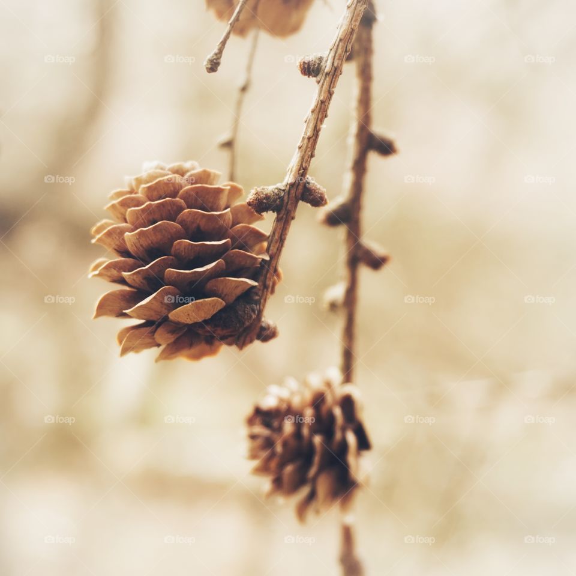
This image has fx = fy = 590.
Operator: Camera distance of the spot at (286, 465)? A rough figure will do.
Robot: Looks like 120 mm.
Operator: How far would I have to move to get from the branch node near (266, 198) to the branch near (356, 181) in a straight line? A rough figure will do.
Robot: Roughly 36 mm.
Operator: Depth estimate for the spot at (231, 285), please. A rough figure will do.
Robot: Roughly 84 mm from the viewpoint.
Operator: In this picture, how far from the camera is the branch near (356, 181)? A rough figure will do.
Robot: Close to 112 mm.
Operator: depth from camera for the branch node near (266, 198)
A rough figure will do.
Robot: The camera is 81 mm from the branch node near (266, 198).
